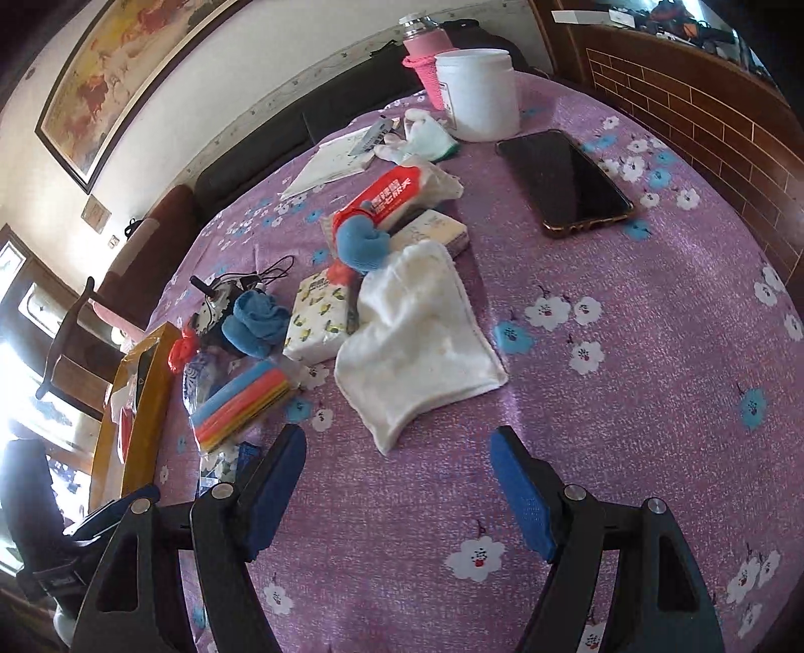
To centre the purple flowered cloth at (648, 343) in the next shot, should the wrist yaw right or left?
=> Right.
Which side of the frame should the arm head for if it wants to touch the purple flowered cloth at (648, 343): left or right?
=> Right.
